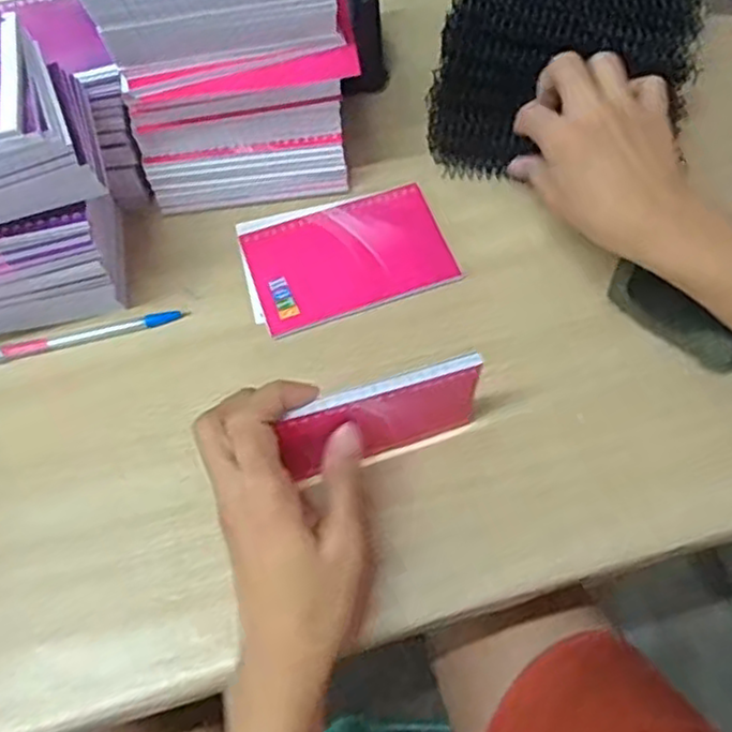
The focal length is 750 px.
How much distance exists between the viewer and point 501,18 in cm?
49.4

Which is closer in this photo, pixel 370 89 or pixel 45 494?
pixel 45 494

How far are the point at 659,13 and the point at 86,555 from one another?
1.669ft

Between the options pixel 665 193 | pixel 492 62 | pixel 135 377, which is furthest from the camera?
pixel 492 62

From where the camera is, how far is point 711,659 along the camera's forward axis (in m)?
1.308

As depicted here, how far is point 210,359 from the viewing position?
0.464 m

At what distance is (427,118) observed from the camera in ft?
1.748

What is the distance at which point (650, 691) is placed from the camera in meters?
0.570

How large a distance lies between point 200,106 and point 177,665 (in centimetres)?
31.6

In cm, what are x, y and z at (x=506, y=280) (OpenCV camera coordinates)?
(9.2, -5.8, 49.0)

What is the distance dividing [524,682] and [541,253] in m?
0.305

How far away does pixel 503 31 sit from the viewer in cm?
49.7

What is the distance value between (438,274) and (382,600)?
199 millimetres

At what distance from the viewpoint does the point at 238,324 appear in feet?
1.558

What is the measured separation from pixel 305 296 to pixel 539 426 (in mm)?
166

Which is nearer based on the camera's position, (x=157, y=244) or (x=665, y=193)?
(x=665, y=193)

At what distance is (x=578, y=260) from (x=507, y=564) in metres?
0.195

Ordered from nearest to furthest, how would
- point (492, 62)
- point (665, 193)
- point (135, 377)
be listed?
point (665, 193) → point (135, 377) → point (492, 62)

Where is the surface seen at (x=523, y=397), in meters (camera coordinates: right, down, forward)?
(0.096, 0.017, 0.469)

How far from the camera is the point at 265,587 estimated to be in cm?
36.2

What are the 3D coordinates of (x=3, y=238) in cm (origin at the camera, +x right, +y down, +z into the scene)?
(-19.5, -6.9, 39.0)

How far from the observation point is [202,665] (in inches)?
16.13

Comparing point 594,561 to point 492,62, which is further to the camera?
point 492,62
